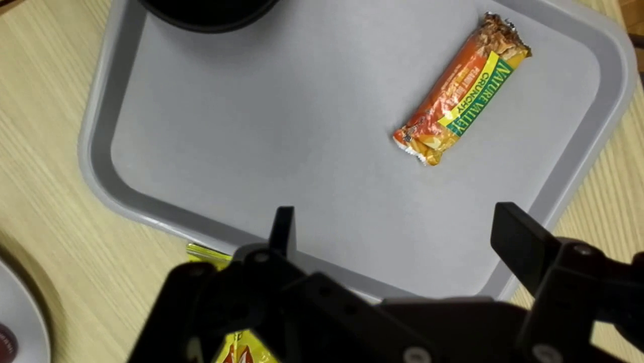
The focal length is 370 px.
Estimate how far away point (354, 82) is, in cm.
31.3
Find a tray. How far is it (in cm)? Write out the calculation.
Pixel: (242, 120)
Edge pixels: (79, 149), (599, 149)
Span in the image = 599 - 79 = 520 px
Actual span ~ 44.3 cm
Distance = focal length * actual span / span in the image = 370 * 44.3 / 520 = 31.5 cm
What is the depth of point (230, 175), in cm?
33.3
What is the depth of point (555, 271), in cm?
9.6
